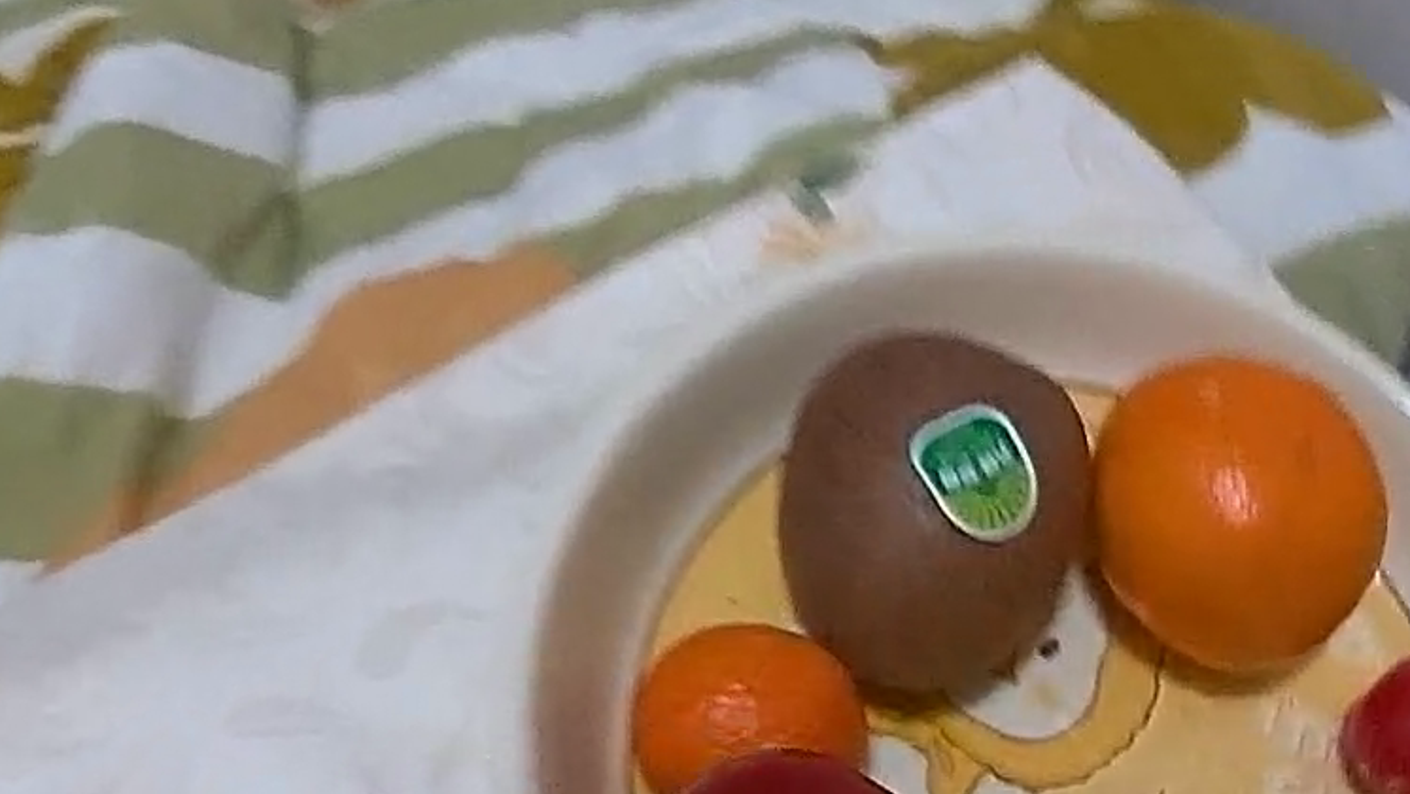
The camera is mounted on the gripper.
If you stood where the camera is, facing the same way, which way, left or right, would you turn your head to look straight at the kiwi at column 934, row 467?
right

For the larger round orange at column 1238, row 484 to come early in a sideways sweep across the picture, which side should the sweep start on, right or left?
right

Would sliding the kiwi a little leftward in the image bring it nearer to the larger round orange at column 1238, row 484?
no

